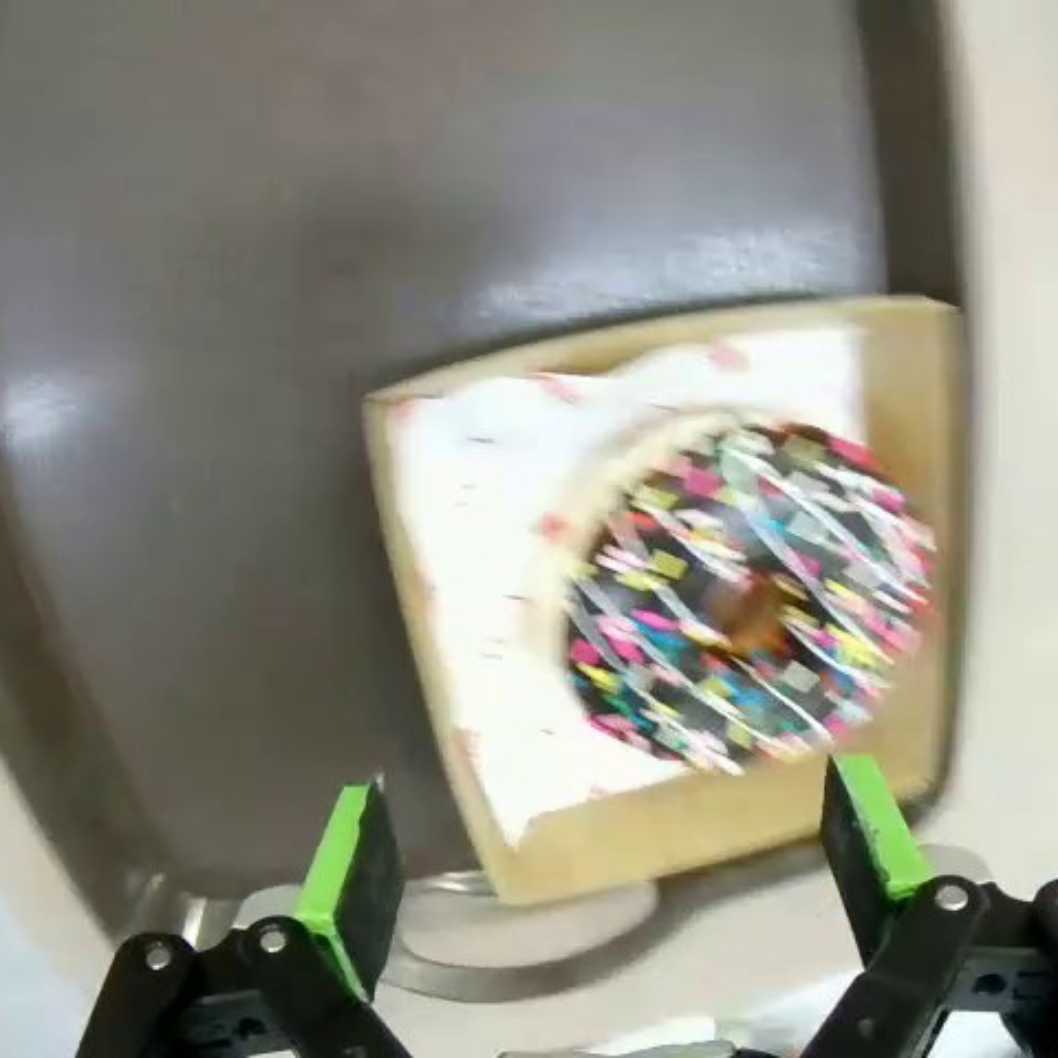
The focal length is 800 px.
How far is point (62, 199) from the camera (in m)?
0.160
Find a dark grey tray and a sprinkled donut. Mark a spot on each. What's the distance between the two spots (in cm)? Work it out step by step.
Dark grey tray: at (199, 221), depth: about 17.0 cm
Sprinkled donut: at (748, 585), depth: about 18.3 cm
Gap across the image: about 16.2 cm
Depth gap = 18.3 - 17.0 = 1.3 cm
Straight-line distance = sqrt(gap across the image^2 + depth gap^2) = sqrt(16.2^2 + 1.3^2) = 16.3 cm
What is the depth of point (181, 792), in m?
0.218
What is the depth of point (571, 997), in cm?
27.4
